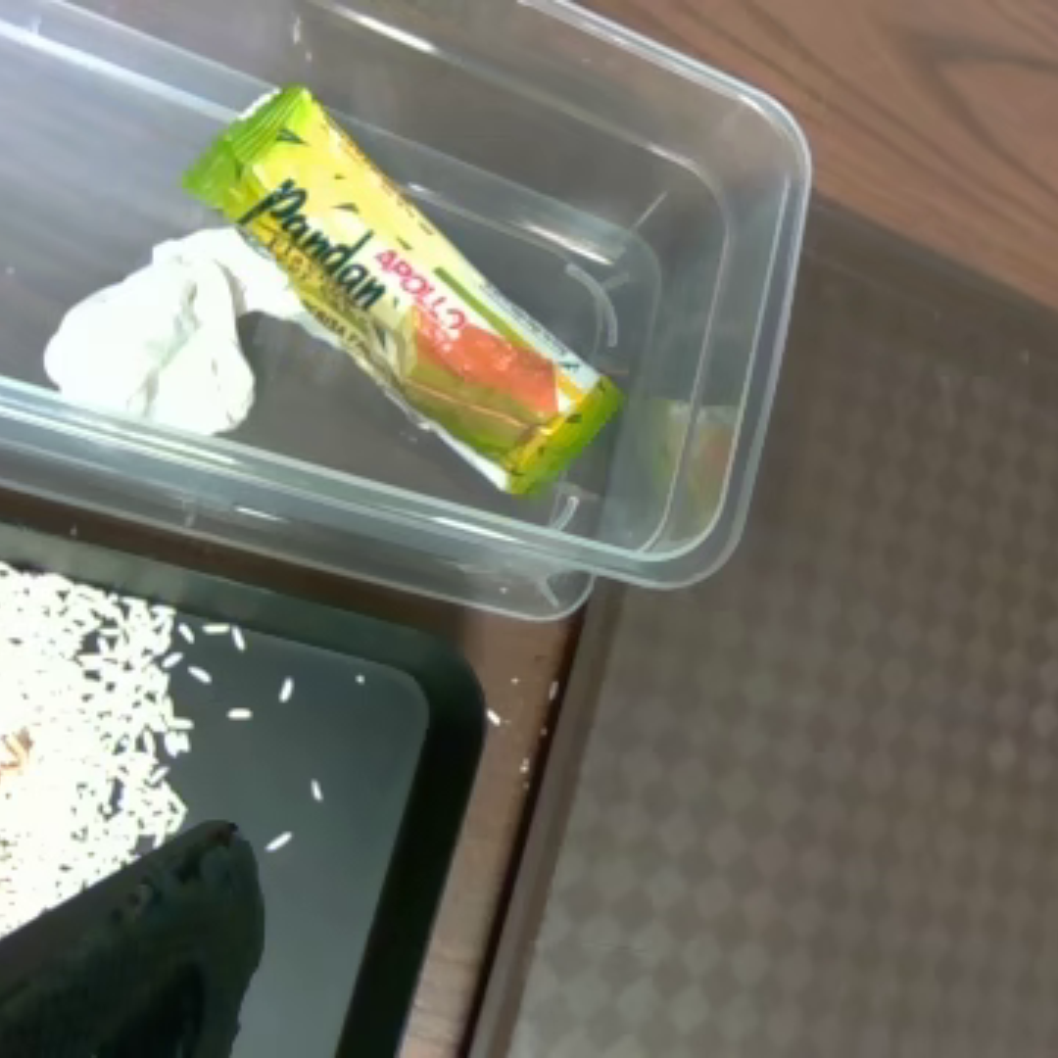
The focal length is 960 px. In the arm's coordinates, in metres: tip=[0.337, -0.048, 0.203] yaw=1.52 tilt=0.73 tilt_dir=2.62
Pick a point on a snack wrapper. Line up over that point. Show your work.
Snack wrapper: pixel (404, 289)
Where the gripper would land: (391, 757)
Offset right in the image ≈ -0.007 m
Offset up in the image ≈ 0.140 m
Image right, in the arm's axes = (cos(yaw), sin(yaw)) = (cos(1.52), sin(1.52)) = (0.051, 0.999)
Image up, in the arm's axes = (-sin(yaw), cos(yaw)) = (-0.999, 0.051)
Move = offset right × image right + offset up × image up = -0.007 × (0.051, 0.999) + 0.140 × (-0.999, 0.051) = (-0.140, 0.000) m
New position = tip + move = (0.337, -0.048) + (-0.140, 0.000) = (0.197, -0.048) m
Length of the move = √((-0.140)² + 0.000²) = 0.140 m
Lined up already (within 0.02 m)? 0.140 ≥ 0.02, so no
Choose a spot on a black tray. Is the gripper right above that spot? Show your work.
Black tray: pixel (374, 809)
Where the gripper would land: (391, 757)
Offset right in the image ≈ -0.004 m
Offset up in the image ≈ -0.015 m
Image right, in the arm's axes = (cos(yaw), sin(yaw)) = (cos(1.52), sin(1.52)) = (0.051, 0.999)
Image up, in the arm's axes = (-sin(yaw), cos(yaw)) = (-0.999, 0.051)
Move = offset right × image right + offset up × image up = -0.004 × (0.051, 0.999) + (-0.015) × (-0.999, 0.051) = (0.015, -0.005) m
New position = tip + move = (0.337, -0.048) + (0.015, -0.005) = (0.352, -0.053) m
Length of the move = √(0.015² + (-0.005)²) = 0.016 m
Lined up (within 0.02 m)? 0.016 < 0.02, so yes
